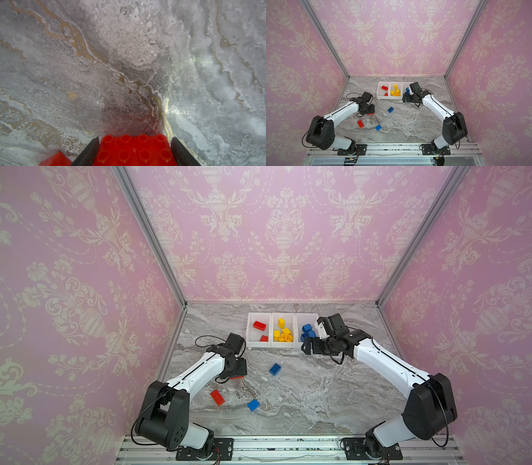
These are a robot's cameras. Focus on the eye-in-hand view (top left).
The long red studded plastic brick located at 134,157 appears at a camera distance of 8 cm.
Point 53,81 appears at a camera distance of 9 cm.
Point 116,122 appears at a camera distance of 11 cm.
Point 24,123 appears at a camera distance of 11 cm.
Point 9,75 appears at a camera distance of 9 cm.
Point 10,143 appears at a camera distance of 11 cm.
